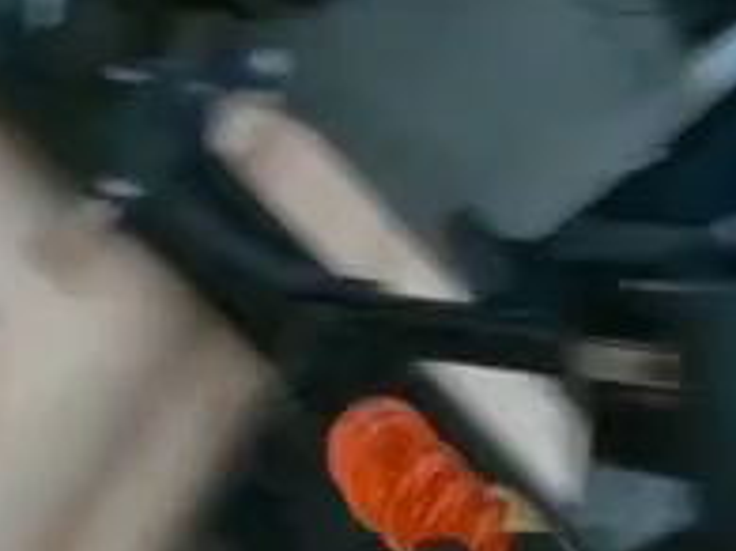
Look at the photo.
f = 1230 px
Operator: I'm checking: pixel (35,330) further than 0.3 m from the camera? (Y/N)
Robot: Y
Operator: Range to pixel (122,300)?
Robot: 51.1 cm, roughly.
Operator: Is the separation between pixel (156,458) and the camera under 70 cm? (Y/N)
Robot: Y
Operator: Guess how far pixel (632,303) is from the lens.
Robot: Somewhere near 25.2 cm.
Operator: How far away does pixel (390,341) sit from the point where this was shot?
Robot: Maybe 53.2 cm.
